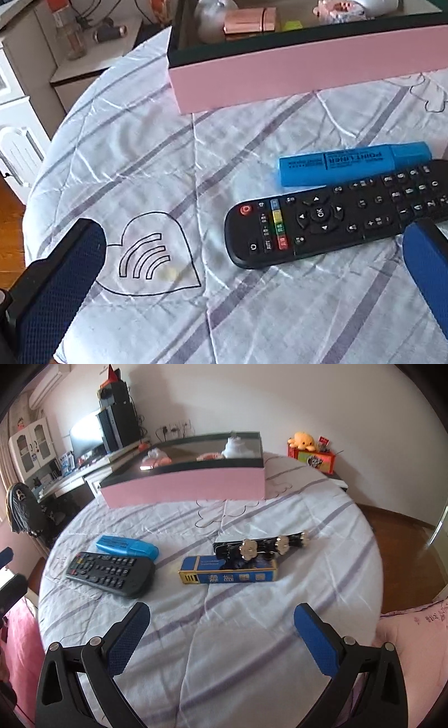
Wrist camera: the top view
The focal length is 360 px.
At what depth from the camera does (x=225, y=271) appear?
0.194m

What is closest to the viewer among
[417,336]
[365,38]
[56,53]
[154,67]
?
[417,336]

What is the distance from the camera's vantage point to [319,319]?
0.533ft

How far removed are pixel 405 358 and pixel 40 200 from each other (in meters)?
0.266

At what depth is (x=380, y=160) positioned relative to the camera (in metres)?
0.212

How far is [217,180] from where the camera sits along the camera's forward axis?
0.244m

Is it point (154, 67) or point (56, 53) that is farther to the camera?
point (56, 53)

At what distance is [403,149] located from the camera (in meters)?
0.214

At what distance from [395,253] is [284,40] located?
0.182m

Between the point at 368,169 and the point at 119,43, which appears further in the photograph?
the point at 119,43

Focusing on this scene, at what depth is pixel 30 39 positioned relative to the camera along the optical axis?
3.160 ft

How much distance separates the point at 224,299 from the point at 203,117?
16.4cm

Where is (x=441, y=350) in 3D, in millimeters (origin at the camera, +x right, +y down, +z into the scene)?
(98, 85, 134)

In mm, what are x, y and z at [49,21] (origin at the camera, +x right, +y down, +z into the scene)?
(-622, -528, 1053)

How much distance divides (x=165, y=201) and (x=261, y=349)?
118 mm

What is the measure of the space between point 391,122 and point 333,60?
0.241 feet

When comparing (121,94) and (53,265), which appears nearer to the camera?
(53,265)

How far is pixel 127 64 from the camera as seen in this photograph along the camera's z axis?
0.396 m

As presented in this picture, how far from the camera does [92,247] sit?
0.354 feet

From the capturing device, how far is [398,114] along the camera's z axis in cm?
25.5

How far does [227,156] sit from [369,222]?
0.376 feet

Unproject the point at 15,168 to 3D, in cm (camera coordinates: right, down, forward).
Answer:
(-75.0, -1.8, 113.7)

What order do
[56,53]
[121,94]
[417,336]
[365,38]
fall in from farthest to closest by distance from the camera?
[56,53] > [121,94] > [365,38] > [417,336]
